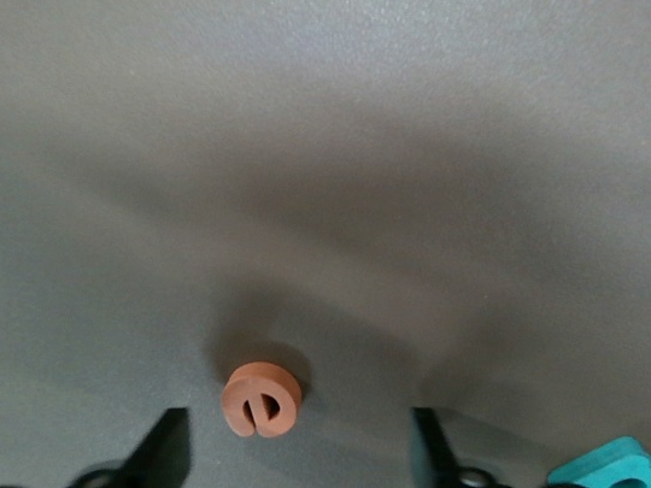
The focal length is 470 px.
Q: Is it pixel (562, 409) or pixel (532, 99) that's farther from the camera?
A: Pixel (562, 409)
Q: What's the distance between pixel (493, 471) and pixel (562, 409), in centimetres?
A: About 3.3 cm
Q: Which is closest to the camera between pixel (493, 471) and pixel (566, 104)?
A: Pixel (566, 104)
